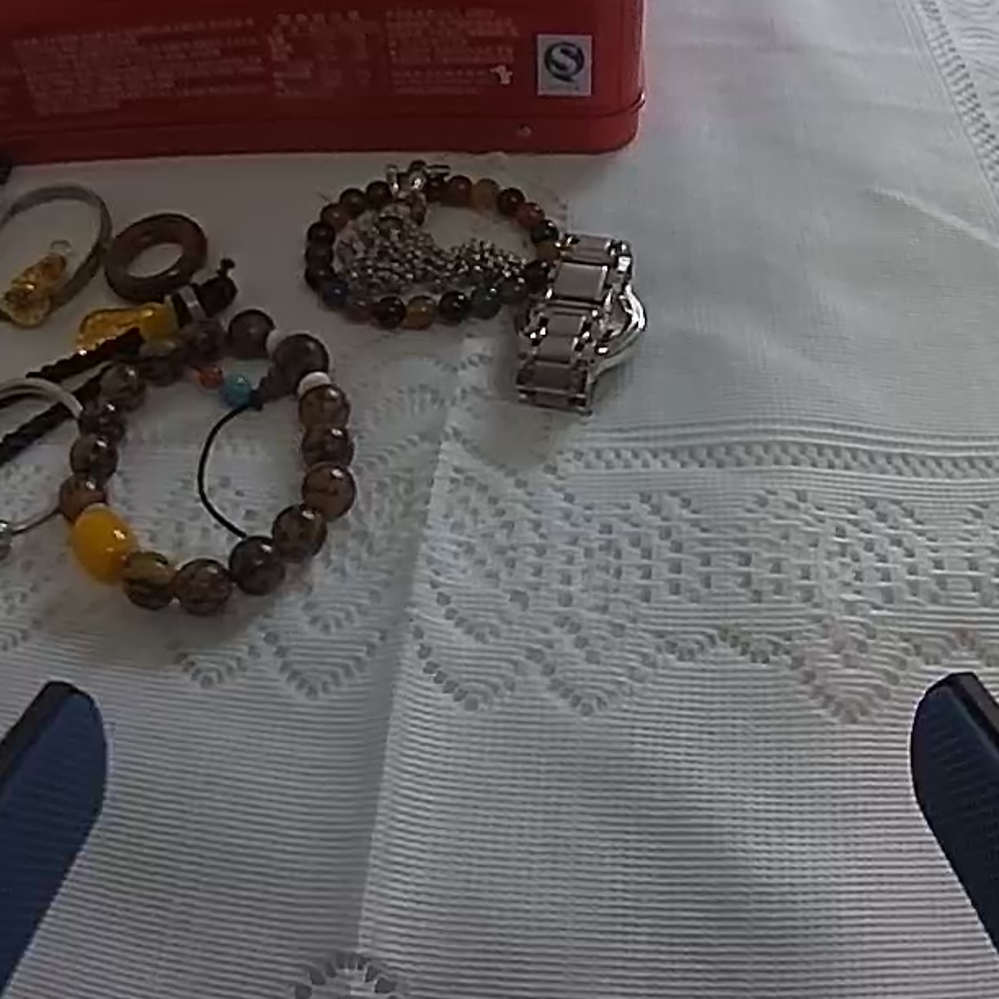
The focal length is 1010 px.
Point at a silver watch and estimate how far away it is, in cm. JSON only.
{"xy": [583, 317], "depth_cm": 22.8}
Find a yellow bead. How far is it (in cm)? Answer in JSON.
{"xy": [103, 544], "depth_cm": 19.5}
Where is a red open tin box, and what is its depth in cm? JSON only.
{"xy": [281, 7], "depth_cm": 25.9}
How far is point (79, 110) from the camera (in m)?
0.29
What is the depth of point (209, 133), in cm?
29.3
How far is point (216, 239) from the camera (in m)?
0.27
